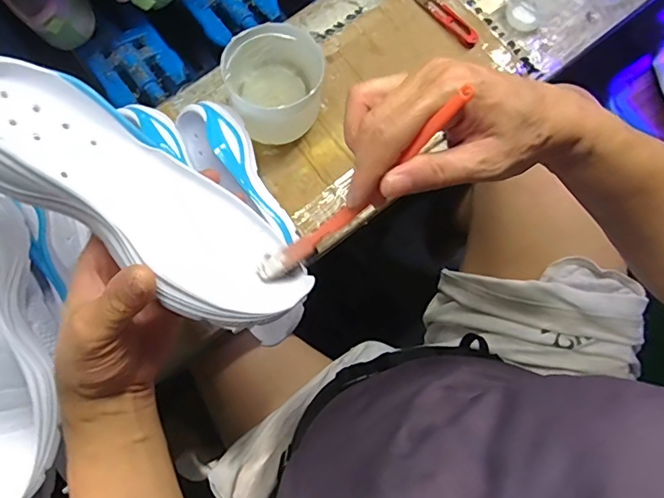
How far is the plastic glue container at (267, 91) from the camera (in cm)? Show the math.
Edge pixels: (273, 22), (273, 146)
Physical span ≈ 12.3 cm
Apparent span = 146 - 22 = 124 px
Focal length ≈ 480 px
Depth = focal length * physical span / apparent span = 480 * 12.3 / 124 = 47.6 cm
